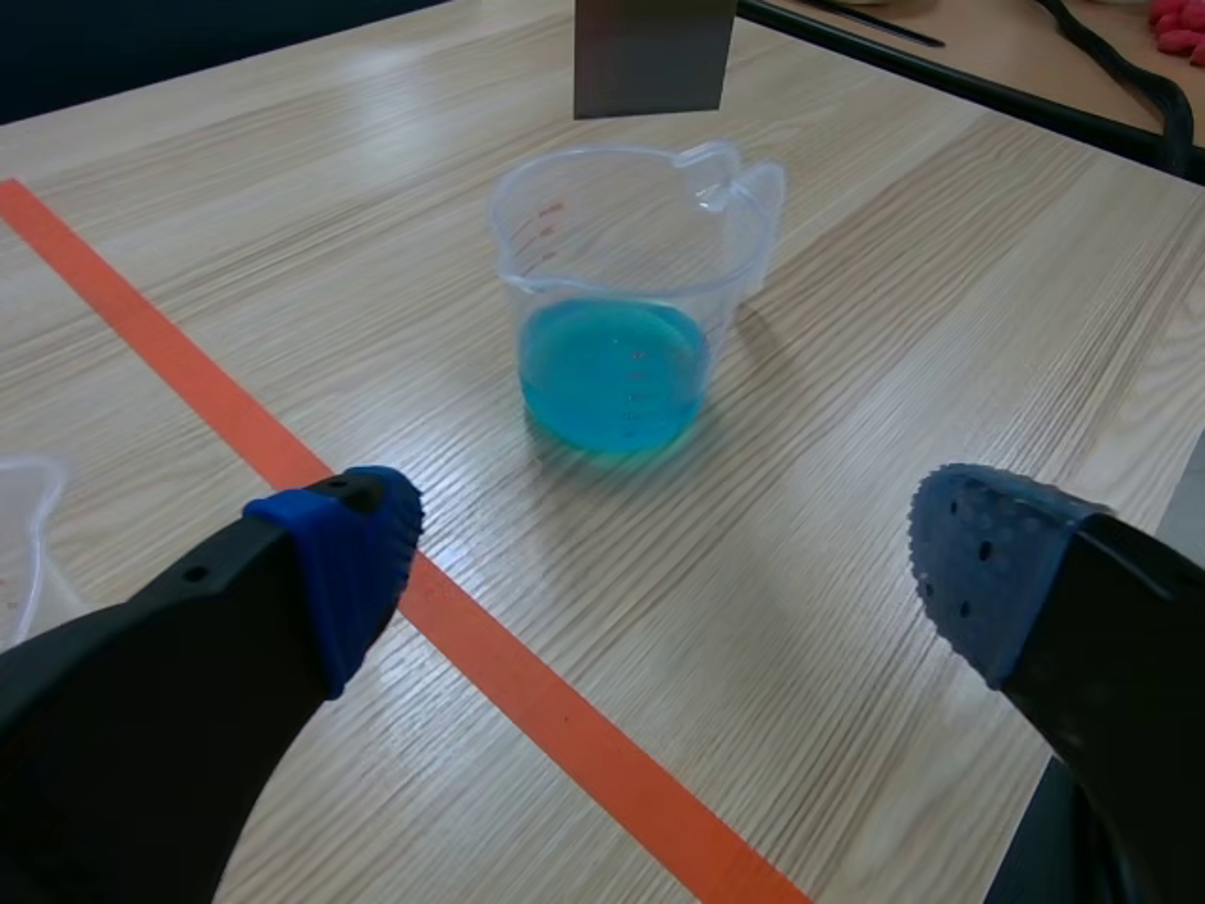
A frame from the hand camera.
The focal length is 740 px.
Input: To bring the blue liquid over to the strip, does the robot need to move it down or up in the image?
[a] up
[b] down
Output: b
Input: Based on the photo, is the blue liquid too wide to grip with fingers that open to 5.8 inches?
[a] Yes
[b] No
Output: b
